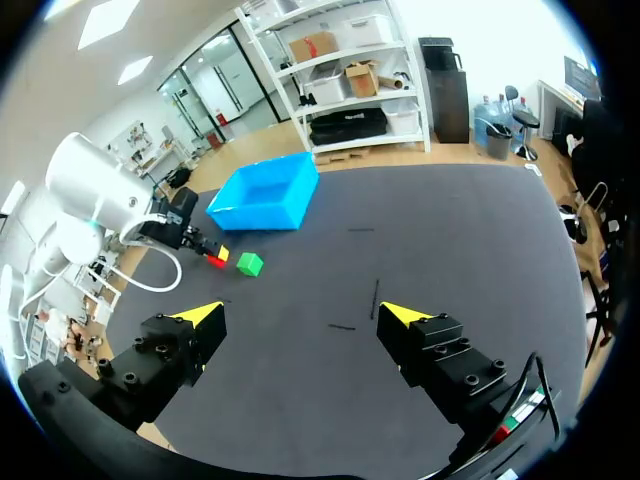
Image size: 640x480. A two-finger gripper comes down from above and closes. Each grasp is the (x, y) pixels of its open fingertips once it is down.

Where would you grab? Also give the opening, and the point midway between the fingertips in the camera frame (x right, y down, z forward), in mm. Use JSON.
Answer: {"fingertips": [[246, 281], [261, 254]], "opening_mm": 61, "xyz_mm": [-99, 63, 374]}

